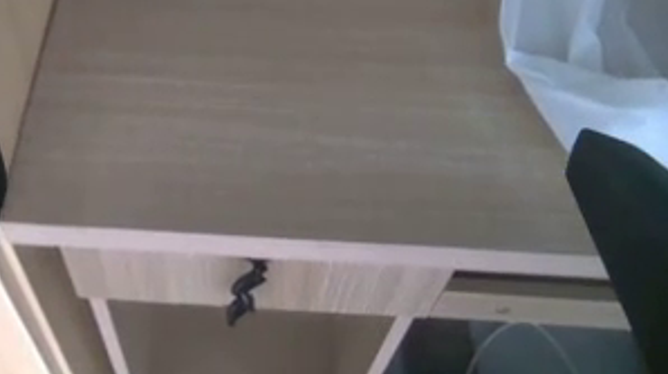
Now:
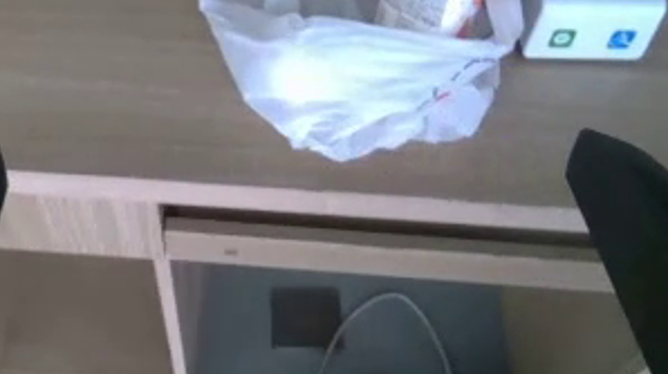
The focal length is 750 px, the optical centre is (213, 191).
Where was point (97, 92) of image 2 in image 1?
[396, 153]
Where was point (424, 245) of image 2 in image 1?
out of view
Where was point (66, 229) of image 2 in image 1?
[338, 292]
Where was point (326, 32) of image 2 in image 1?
out of view
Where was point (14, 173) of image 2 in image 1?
[334, 245]
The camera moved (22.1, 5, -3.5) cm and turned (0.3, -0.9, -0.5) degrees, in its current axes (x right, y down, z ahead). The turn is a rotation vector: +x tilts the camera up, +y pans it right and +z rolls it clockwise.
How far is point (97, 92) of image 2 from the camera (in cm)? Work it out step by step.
Match in image 1: (396, 153)
Lens distortion: small
With the camera's turn undone = (396, 153) rotated by (-0.3, 0.9, 0.5) degrees = (409, 158)
Disparity in x = 409 - 97 = 312 px
Pixels from centre = 409 - 213 = 196 px
Depth = (focal length · move right - pixels from centre · move ahead) / disparity = (750 · 22.1 - 196 · (-3.5)) / 312 = (16575 - (-686)) / 312 = 17261 / 312 = 55.3 cm
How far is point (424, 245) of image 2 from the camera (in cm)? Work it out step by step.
Match in image 1: out of view, so can't triangulate
Depth by eye ≈ 58.5 cm
